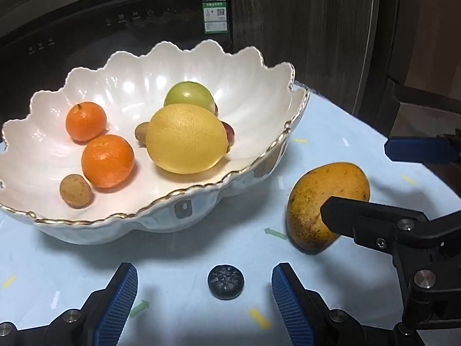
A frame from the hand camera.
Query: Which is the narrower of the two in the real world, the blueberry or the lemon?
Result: The blueberry
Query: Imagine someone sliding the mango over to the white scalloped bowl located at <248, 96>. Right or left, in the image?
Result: Left
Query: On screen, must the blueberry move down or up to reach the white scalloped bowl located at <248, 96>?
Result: Up
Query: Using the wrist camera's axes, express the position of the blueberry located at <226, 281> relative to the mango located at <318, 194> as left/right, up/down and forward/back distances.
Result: 5.9cm to the left / 5.0cm down / 0.8cm back
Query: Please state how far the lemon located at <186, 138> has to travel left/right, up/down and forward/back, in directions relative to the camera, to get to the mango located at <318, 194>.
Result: 8.5cm to the right / 3.9cm down / 2.1cm back
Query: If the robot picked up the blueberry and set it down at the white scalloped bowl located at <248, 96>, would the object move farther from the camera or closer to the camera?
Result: Farther
